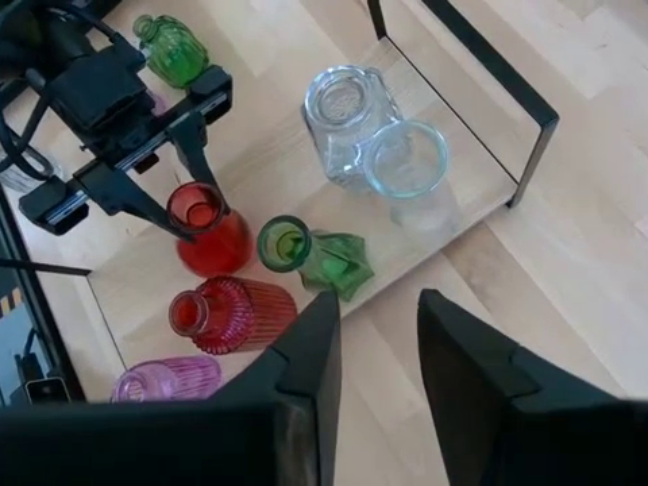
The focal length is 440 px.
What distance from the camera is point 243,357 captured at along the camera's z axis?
42.2 cm

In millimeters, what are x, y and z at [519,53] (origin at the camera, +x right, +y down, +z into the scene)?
(190, -185, 419)

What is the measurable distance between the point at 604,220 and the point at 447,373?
14.39 inches

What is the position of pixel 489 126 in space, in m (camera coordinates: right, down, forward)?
(0.159, -0.112, 0.416)

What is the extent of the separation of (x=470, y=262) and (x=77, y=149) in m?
0.51

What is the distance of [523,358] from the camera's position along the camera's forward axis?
0.229ft

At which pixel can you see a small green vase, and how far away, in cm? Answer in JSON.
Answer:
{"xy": [176, 49], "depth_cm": 49.4}

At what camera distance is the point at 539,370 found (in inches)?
2.59

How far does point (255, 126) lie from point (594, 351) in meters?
0.40

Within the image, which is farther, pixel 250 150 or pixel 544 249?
pixel 250 150

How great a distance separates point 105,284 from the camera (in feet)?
1.53

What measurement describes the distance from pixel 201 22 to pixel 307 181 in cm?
29.3

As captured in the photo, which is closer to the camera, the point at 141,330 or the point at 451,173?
the point at 451,173

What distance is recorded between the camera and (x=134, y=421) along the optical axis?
35mm

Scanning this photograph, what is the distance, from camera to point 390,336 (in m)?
0.41

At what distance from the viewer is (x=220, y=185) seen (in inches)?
17.55

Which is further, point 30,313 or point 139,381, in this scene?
point 30,313

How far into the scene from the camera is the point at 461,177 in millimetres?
373
